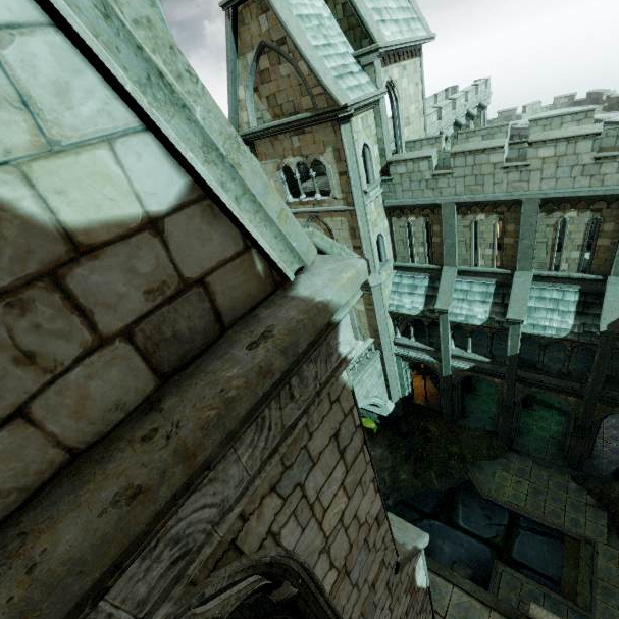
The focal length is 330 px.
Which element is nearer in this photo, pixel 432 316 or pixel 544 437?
pixel 432 316

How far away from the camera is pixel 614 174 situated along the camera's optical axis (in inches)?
446

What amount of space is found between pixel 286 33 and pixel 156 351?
1471cm

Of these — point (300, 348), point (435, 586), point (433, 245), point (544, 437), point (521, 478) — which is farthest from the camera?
point (544, 437)

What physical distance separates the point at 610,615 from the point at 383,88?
2376 cm

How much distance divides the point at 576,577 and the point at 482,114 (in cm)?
3187

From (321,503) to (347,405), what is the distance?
35.6 inches

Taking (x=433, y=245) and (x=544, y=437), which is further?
(x=544, y=437)

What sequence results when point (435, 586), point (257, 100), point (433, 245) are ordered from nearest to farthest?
1. point (435, 586)
2. point (257, 100)
3. point (433, 245)

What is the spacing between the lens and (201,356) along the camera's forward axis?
1693 mm

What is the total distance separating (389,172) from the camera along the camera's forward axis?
52.9 feet

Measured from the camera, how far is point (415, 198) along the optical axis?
15788 mm

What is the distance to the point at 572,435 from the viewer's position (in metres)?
16.3

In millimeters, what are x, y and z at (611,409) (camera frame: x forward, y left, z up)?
(15136, -13887, -4593)

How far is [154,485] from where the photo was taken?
46.6 inches

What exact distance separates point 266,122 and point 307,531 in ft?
54.5

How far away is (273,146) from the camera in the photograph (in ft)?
52.2

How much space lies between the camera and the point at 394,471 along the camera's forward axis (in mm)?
20284

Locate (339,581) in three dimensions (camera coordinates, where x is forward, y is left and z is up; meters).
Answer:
(3.56, -0.32, -2.95)

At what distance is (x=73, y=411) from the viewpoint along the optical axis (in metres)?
1.27

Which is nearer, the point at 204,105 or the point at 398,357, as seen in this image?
the point at 204,105

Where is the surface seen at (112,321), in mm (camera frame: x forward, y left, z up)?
(1327, 804, -49)

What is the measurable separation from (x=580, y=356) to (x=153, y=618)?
71.0ft
